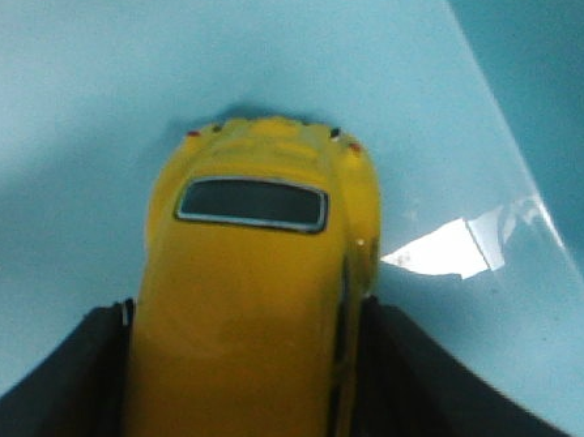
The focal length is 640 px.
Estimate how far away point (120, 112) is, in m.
0.152
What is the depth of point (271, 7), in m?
0.149
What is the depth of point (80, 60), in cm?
15.2
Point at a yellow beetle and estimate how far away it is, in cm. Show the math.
Pixel: (261, 238)
Opposite edges: (133, 324), (356, 345)
Size in pixels = sqrt((356 - 133)^2 + (345 - 324)^2) = 224 px
Actual size: about 4.1 cm
Distance from the camera = focal length * actual size / size in pixels = 640 * 4.1 / 224 = 11.7 cm
